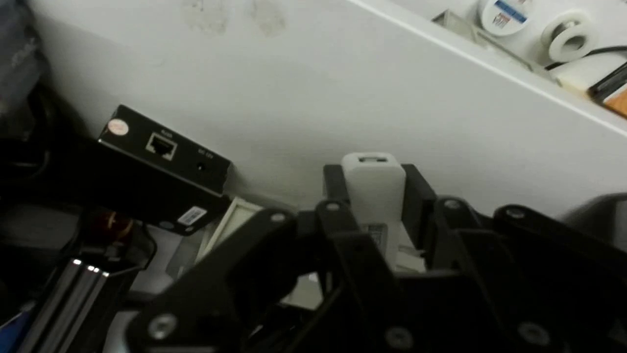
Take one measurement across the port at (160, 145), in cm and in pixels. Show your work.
Physical span ~ 1.8 cm
Endpoints: (149, 140), (174, 152)
Apparent span = sqrt((174 - 149)**2 + (152 - 140)**2) = 28 px
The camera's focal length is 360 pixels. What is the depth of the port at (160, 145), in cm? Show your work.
Depth = focal length * physical span / apparent span = 360 * 1.8 / 28 = 23.1 cm
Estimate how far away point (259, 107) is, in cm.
21.9
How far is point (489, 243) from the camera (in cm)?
9.8
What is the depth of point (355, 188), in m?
0.157
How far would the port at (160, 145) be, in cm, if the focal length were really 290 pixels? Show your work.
Depth = focal length * physical span / apparent span = 290 * 1.8 / 28 = 18.6 cm
